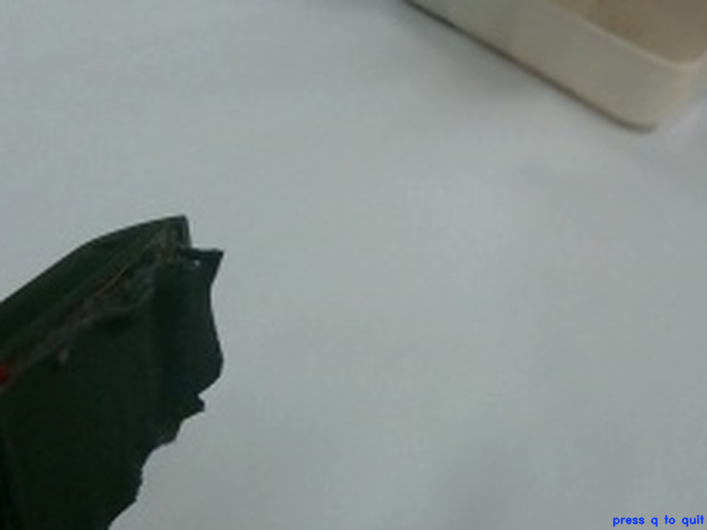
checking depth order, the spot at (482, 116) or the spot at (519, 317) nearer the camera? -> The spot at (519, 317), by the look of it.
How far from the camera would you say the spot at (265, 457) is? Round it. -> 22 cm from the camera.
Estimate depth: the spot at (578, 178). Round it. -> About 35 cm.
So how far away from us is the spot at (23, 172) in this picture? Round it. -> Its depth is about 29 cm.
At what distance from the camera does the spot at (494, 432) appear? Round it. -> That's 23 cm.
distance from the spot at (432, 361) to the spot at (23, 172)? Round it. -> Estimated: 18 cm.
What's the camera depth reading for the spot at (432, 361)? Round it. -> That's 25 cm.
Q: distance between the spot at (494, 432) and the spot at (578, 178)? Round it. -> Somewhere around 17 cm.
